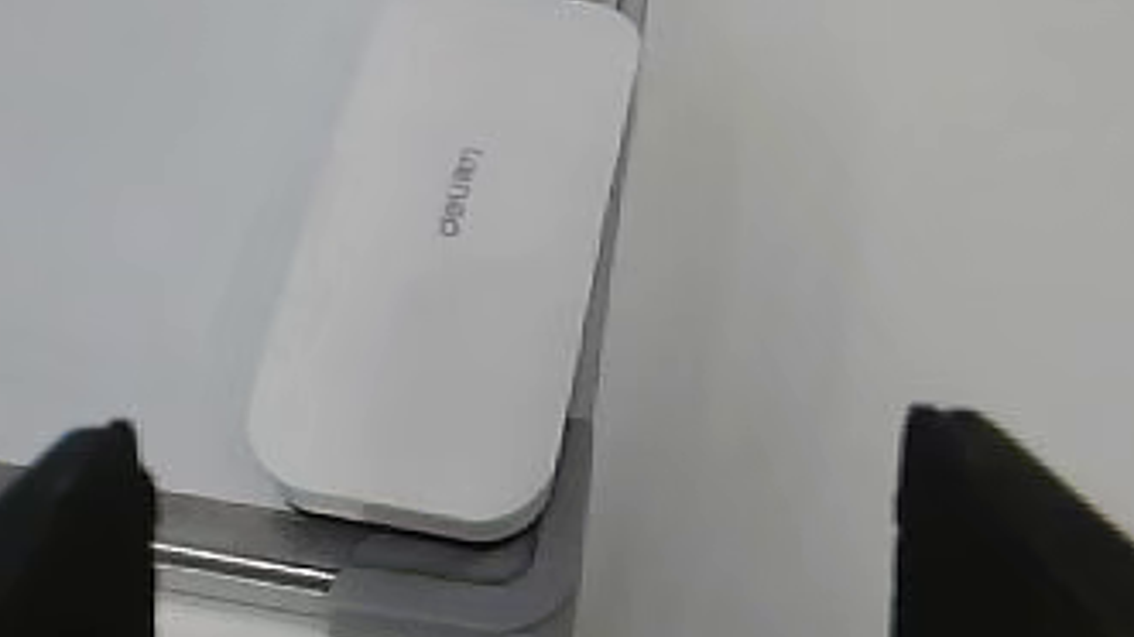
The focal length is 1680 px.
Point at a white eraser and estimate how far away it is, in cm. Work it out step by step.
Pixel: (450, 258)
Edges: (303, 226), (592, 287)
Span in the image = √((592 - 303)² + (287 - 226)²) = 295 px
Real span ≈ 6.2 cm
Distance = focal length · real span / span in the image = 1680 · 6.2 / 295 = 35.3 cm
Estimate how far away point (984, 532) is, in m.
0.098
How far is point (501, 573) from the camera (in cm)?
32.7
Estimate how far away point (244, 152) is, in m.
0.389
